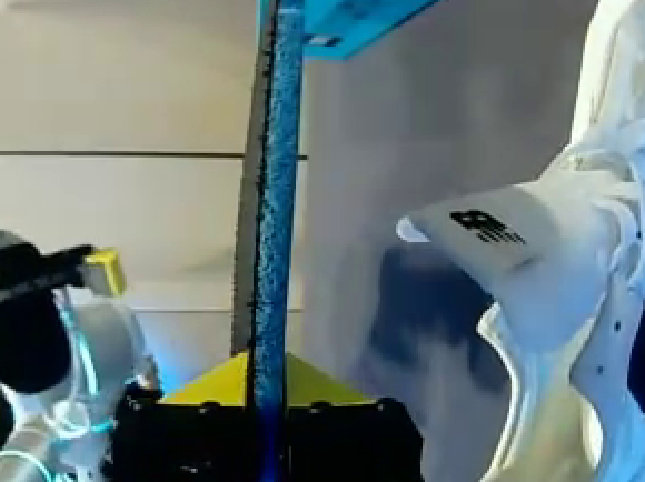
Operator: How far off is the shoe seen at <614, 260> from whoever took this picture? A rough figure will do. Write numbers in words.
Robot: One hundred forty-eight millimetres
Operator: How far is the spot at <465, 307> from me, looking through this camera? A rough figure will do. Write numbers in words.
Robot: Four hundred twenty-two millimetres
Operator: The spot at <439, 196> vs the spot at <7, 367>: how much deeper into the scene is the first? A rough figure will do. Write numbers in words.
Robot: One hundred ninety-three millimetres
